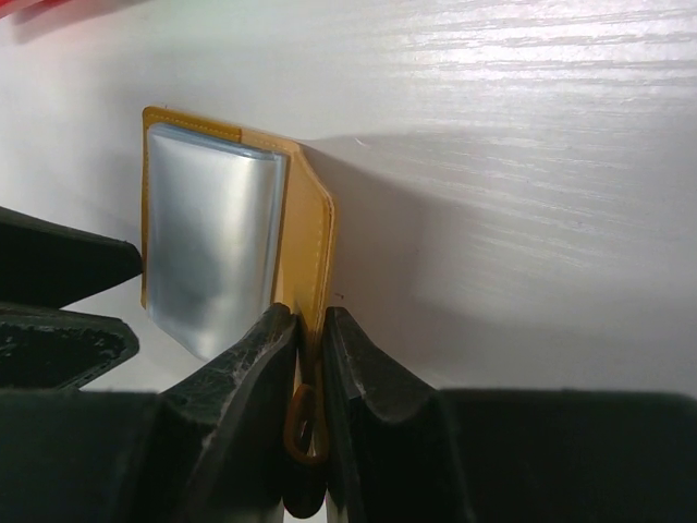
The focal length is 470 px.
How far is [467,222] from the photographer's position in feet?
0.473

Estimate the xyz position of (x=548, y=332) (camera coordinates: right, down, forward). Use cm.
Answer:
(5.7, 2.0, 13.8)

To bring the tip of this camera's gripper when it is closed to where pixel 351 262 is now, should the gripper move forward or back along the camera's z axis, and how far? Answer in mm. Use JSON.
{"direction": "forward", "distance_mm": 22}

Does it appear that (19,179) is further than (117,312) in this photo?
Yes

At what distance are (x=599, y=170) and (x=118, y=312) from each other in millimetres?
256

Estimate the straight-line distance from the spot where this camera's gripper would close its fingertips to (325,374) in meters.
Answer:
0.036

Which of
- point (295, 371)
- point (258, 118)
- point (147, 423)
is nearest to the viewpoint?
point (147, 423)

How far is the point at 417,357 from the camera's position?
16.4cm

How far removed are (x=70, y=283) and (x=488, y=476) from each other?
22.5cm

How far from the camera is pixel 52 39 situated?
0.250m

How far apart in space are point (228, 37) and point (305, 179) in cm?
7.3

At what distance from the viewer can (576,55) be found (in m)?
0.119

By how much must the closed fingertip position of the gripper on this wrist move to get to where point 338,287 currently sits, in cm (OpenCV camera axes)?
(0.9, -0.8, 2.8)

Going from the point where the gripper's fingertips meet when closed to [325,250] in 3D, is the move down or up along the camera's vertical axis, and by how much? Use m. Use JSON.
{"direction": "up", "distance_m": 0.021}

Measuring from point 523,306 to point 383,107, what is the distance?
7.5cm

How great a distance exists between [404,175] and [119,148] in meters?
0.164

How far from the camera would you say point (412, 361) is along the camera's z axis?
0.544 ft

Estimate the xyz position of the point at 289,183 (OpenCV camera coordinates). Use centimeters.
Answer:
(-2.2, -2.9, 17.2)

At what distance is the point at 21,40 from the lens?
0.270 m

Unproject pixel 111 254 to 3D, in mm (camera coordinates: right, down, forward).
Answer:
(-110, -3, 210)

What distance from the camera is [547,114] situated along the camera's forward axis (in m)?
0.126

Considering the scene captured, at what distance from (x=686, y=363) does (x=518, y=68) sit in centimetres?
8.6

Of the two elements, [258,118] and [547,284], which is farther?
[258,118]

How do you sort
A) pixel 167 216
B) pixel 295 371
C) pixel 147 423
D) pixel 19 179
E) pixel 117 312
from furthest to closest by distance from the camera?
pixel 19 179, pixel 117 312, pixel 167 216, pixel 295 371, pixel 147 423

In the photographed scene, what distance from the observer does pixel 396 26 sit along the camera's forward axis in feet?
0.468

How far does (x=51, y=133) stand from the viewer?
0.894 feet
